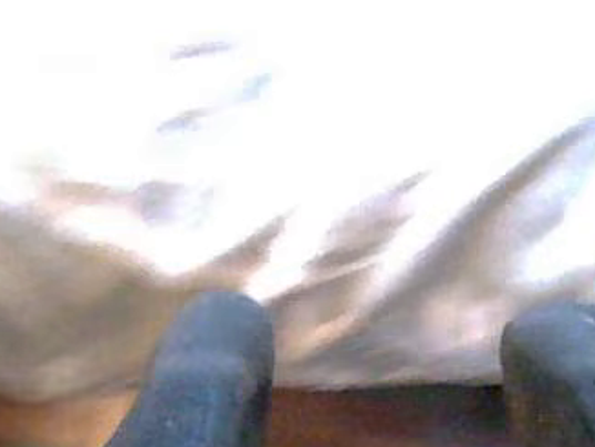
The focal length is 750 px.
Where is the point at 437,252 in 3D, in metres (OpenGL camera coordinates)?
(0.044, -0.010, -0.229)

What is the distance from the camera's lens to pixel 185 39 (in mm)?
237

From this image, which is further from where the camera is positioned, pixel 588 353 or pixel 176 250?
pixel 176 250

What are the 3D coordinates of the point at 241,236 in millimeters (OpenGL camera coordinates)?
(-18, -5, -235)

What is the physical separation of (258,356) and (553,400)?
0.113 feet

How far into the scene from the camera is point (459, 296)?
0.760 ft

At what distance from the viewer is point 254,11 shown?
9.31 inches

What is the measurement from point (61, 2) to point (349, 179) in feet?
0.35

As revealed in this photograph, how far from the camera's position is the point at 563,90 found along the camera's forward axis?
221mm

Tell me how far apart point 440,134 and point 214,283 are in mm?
87

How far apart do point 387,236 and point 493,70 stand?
2.37 inches

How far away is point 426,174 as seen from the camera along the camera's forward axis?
22.6cm

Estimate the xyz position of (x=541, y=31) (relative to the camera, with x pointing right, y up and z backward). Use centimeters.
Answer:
(7.4, 5.8, -22.3)

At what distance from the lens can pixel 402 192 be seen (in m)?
0.23

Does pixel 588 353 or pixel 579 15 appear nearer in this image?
pixel 588 353

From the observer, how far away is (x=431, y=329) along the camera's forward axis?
0.779 feet

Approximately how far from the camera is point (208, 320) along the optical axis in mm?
89

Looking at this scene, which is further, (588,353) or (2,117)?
(2,117)

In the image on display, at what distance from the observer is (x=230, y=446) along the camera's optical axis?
0.216 feet

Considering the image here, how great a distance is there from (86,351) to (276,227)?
0.09 meters

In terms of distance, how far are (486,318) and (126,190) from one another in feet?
0.40
